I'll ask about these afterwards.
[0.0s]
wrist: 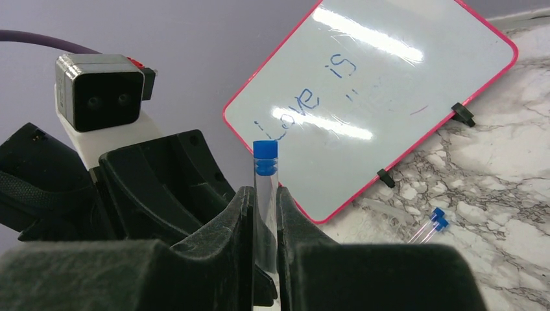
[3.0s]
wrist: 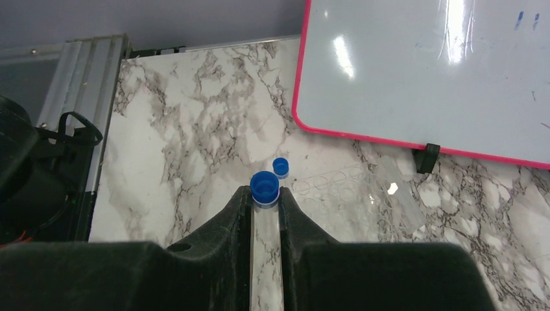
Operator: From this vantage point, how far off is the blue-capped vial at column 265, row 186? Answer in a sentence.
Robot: The blue-capped vial at column 265, row 186 sits about 12.7 cm away.
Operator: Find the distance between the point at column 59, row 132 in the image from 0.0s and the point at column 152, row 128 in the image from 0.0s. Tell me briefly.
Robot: approx 49.6 cm
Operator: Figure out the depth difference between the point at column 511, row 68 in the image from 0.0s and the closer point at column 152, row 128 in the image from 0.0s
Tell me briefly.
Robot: About 23.5 cm.
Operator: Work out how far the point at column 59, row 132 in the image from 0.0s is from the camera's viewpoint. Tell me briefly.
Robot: Estimated at 56.1 cm.
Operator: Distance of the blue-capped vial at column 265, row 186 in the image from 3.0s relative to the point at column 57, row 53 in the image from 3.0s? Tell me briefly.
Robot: About 48.7 cm apart.
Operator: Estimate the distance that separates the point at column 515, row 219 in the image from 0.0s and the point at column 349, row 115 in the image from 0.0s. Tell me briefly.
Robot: 26.7 cm
